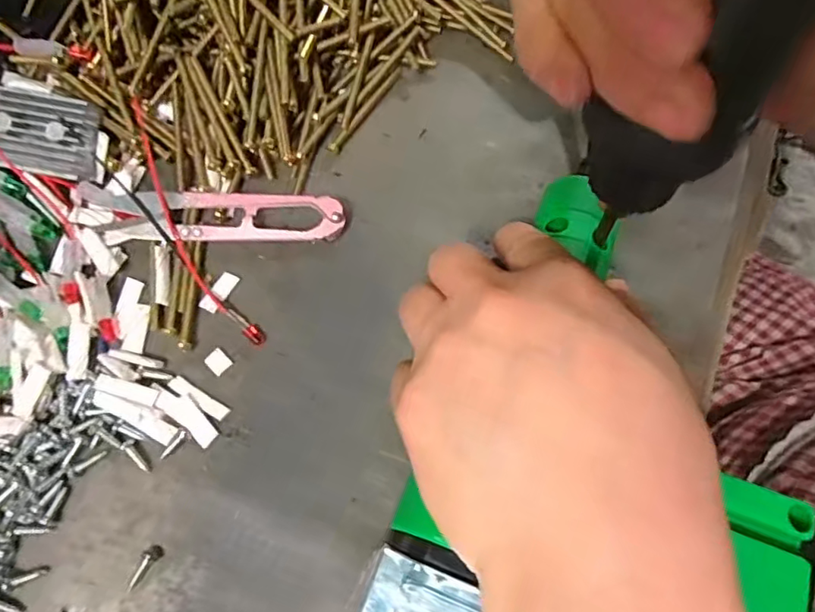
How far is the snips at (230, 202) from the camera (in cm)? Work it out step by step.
Endpoints: (78, 199), (347, 214)
Real span ≈ 11.5 cm
Apparent span = √((347 - 78)² + (214 - 199)²) = 269 px
Focal length ≈ 560 px
Distance from the camera = focal length × real span / apparent span = 560 × 11.5 / 269 = 23.9 cm
